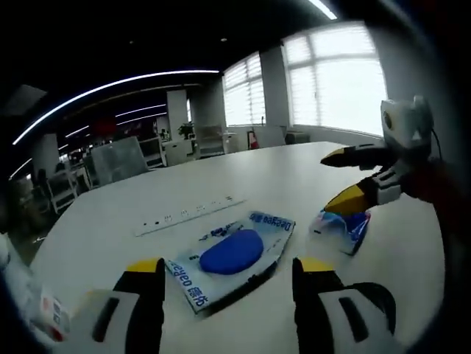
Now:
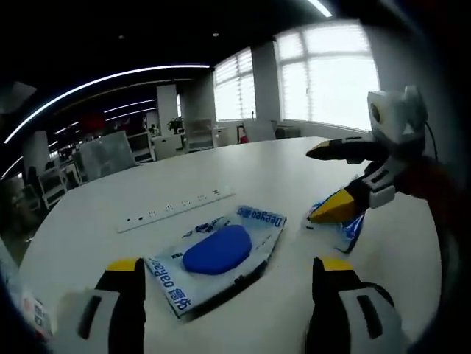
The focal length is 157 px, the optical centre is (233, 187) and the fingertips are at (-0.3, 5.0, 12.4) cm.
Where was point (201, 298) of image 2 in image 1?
[217, 295]
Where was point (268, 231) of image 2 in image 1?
[278, 235]
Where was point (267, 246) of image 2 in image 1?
[277, 249]
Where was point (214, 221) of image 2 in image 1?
[228, 226]
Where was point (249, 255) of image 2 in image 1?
[260, 256]
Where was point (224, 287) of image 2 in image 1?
[238, 286]
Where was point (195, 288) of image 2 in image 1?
[212, 286]
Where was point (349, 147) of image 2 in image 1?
[362, 153]
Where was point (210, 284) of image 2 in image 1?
[225, 283]
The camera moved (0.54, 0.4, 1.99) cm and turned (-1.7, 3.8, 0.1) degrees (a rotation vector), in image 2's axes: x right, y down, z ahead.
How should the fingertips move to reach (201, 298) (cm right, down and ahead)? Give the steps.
Same point in image 1: (217, 295)
Lens distortion: too large to triangulate
Depth ≈ 13.5 cm
Right of the camera ≈ -3.4 cm
Down from the camera ≈ 11.9 cm
Offset = (right, down, depth) - fingertips = (-3.4, 11.9, 13.5) - (-0.3, 5.0, 12.4) = (-3.1, 6.9, 1.1) cm
If I closed now, would that point be between the fingertips? no
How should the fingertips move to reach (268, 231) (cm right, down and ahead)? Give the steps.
Same point in image 1: (278, 235)
Lens distortion: small
Without the rotation = (278, 235) rotated by (1.7, -3.8, -0.1) degrees = (267, 229)
Shift in y = 229 - 231 = -2 px, too small to triangulate
Depth ≈ 22.9 cm
Right of the camera ≈ 5.4 cm
Down from the camera ≈ 6.8 cm
Offset = (right, down, depth) - fingertips = (5.4, 6.8, 22.9) - (-0.3, 5.0, 12.4) = (5.7, 1.8, 10.5) cm
If I closed now, would that point be between the fingertips? no
